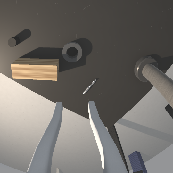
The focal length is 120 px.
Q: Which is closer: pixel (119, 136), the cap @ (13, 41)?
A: The cap @ (13, 41)
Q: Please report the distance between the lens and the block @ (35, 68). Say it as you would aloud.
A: One foot
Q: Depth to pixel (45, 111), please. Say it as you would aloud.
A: Five feet
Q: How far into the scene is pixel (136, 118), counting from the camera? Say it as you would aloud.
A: Six feet
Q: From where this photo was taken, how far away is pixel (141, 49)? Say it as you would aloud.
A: One foot
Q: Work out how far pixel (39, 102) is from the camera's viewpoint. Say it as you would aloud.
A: Five feet
